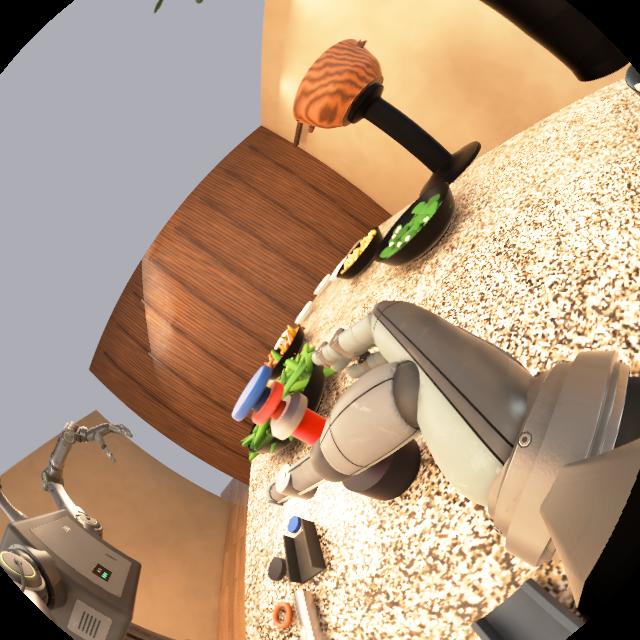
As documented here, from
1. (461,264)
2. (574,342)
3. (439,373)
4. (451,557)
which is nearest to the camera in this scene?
(439,373)

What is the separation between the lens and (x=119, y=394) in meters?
2.24

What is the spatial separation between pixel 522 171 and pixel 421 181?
1945 millimetres

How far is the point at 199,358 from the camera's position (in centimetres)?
245.0

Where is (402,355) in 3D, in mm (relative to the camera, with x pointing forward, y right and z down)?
(94, 34, 14)

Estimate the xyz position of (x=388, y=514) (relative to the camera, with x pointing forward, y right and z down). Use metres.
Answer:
(0.221, 0.083, 0.237)

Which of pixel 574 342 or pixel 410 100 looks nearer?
pixel 574 342

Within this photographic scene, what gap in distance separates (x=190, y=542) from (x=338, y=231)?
4.49 meters

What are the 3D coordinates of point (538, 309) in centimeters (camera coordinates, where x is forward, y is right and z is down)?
(21.3, 26.8, -1.3)

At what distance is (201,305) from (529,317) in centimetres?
270.1

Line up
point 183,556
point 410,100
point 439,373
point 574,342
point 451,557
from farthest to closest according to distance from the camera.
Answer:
point 183,556 > point 410,100 > point 574,342 > point 451,557 > point 439,373

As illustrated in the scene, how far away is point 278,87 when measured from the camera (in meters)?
1.65

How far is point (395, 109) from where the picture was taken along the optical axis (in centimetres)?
75.9

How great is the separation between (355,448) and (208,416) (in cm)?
294.8

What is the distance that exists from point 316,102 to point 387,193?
1996 mm

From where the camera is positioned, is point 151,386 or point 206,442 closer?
point 151,386

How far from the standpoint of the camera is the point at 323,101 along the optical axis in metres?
0.70

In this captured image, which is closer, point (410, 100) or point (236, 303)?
point (410, 100)

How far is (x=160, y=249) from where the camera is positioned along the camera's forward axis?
2.29 metres

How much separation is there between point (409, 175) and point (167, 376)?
3.38 metres

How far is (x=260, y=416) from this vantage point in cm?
21.9

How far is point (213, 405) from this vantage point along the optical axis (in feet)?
8.20

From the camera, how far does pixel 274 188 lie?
2.51 meters
